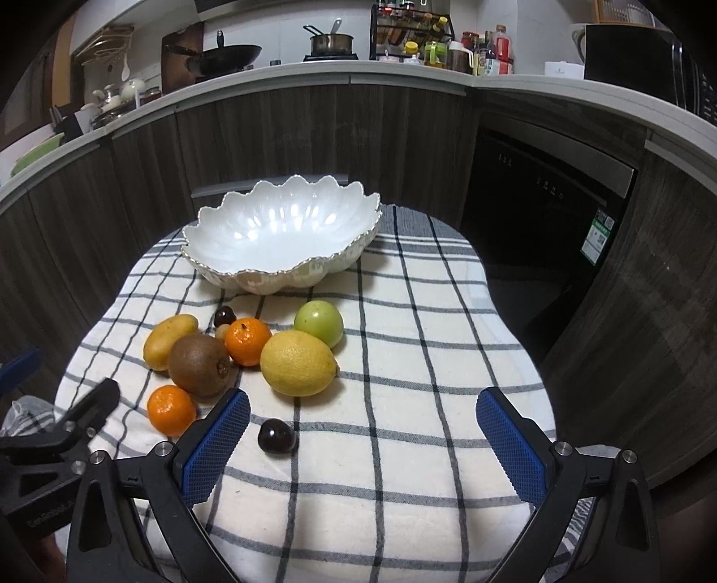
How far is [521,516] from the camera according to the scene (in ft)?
0.470

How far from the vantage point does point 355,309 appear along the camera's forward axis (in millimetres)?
311

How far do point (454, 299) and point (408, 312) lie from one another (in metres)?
0.066

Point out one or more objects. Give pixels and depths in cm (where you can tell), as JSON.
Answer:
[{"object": "wok", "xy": [229, 53]}, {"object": "empty white scalloped bowl", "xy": [345, 263], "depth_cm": 30.7}, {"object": "dishwasher", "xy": [551, 197], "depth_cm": 41.0}]

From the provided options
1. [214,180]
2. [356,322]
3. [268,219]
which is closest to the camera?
[356,322]

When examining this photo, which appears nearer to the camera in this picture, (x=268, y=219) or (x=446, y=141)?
(x=268, y=219)

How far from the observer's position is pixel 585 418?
0.330m

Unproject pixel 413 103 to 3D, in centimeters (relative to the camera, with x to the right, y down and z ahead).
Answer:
(15.2, -61.6, 65.1)

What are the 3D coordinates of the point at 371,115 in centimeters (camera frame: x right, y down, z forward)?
(2.5, -58.1, 68.1)

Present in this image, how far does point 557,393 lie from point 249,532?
20.69 inches

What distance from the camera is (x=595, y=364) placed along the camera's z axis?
1.049 feet

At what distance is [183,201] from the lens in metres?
0.820

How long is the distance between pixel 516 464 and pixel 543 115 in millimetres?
619

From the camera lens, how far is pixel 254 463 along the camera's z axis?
17.9 cm

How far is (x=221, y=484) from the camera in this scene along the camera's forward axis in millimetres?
161

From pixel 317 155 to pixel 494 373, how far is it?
80.9cm

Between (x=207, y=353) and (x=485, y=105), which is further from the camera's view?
(x=485, y=105)

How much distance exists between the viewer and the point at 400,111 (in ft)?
2.199
